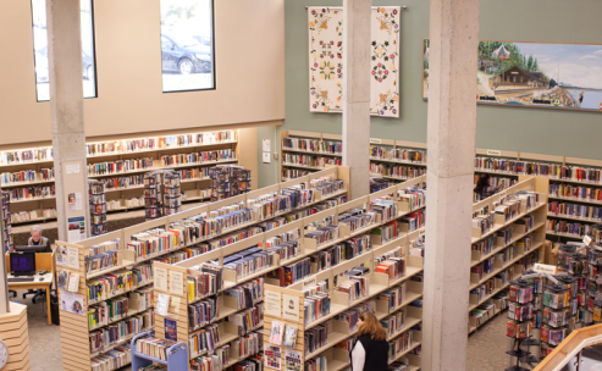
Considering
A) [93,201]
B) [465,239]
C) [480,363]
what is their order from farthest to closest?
[93,201]
[480,363]
[465,239]

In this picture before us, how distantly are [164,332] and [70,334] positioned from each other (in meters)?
1.58

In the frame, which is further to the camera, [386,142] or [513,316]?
[386,142]

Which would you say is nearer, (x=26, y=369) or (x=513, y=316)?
(x=26, y=369)

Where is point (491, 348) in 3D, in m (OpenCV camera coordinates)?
(2.65, 2.27, 11.25)

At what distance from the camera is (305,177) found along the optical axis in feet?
45.8

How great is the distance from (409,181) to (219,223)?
3779 mm

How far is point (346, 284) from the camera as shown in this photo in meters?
9.05

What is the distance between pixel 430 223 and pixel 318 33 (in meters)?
10.2

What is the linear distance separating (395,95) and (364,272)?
8.44 m

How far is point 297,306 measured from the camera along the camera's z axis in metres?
8.21

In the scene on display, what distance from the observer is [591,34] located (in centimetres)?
1522

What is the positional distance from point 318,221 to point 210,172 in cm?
656

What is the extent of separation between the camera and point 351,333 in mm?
9042

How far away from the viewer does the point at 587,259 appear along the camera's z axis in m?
11.4

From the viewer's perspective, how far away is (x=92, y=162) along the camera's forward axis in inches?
681

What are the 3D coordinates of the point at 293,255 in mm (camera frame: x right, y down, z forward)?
(-99, 934, 10618)

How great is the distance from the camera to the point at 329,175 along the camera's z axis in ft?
47.1

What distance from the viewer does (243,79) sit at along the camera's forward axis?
1822 cm

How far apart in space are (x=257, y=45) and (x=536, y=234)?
7.83 meters

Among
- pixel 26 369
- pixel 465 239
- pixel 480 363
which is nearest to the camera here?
pixel 26 369

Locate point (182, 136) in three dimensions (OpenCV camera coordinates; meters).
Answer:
(-2.71, -1.13, 18.19)

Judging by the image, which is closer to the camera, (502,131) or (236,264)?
(236,264)
